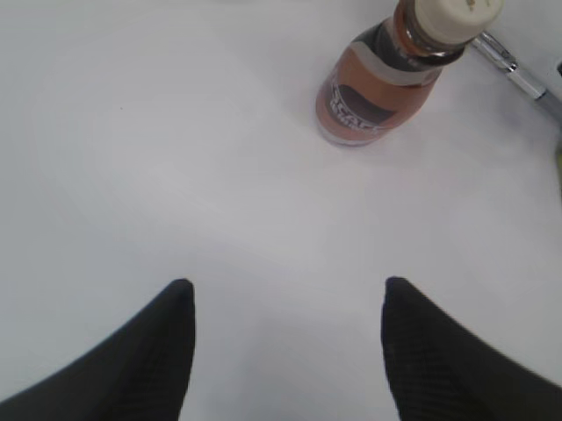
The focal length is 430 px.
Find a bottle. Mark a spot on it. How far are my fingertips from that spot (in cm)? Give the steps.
Where the fingertips would meet: at (289, 310), depth ≈ 12.0 cm
Bottle: at (383, 78), depth ≈ 21.9 cm
Forward = object depth - fingertip depth = 21.9 - 12.0 = 9.9 cm
Right of the fingertips ≈ 4.9 cm
Down from the fingertips ≈ -9.2 cm
Distance = √(forward² + right² + down²) = √(9.9² + 4.9² + (-9.2)²) = 14.4 cm
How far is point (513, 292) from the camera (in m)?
0.328
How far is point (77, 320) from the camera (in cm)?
28.1
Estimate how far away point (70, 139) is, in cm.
29.3
